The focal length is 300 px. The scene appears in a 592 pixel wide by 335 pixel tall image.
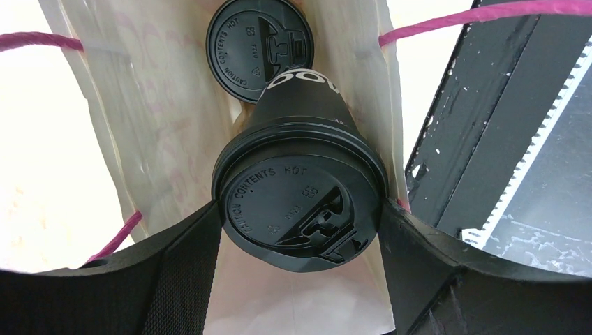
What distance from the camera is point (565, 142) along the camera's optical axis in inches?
13.34

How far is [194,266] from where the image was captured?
0.105m

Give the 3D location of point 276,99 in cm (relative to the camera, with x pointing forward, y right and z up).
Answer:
(16.7, -1.4, 3.8)

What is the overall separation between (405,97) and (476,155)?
0.112 meters

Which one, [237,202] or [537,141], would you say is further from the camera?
[537,141]

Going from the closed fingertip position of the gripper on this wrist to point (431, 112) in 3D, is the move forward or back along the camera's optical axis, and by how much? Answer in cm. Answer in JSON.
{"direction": "forward", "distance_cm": 21.2}

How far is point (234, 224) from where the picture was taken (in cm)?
14.9

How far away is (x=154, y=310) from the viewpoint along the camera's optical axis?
77mm

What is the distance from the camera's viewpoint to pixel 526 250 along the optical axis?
15.34 inches

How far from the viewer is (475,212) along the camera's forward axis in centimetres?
38.6

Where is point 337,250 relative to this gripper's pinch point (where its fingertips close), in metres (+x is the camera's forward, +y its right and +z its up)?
(0.006, 0.019, -0.024)

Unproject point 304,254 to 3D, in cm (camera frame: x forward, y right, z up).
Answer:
(15.8, 0.2, -4.6)

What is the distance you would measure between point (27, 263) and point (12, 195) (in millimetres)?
157

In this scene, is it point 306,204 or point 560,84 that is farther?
point 560,84

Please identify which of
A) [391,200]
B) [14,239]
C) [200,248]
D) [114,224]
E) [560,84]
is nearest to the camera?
[200,248]

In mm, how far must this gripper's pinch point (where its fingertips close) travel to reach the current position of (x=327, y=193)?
19

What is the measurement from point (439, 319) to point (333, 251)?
7.8 cm

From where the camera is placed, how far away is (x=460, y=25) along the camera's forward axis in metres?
0.326

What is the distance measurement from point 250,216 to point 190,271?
0.047m

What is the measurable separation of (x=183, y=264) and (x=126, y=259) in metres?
0.021

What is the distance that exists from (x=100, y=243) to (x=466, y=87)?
0.634 meters

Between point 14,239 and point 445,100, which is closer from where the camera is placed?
point 445,100

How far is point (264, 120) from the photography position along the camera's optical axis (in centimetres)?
14.1

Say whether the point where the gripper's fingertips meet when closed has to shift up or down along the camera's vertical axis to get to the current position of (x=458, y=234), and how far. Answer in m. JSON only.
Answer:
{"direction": "down", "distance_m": 0.070}

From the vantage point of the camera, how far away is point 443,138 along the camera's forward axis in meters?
0.367

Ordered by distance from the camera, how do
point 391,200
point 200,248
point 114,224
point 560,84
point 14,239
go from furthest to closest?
1. point 14,239
2. point 114,224
3. point 560,84
4. point 391,200
5. point 200,248

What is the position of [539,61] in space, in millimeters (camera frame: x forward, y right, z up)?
(318, 255, 113)
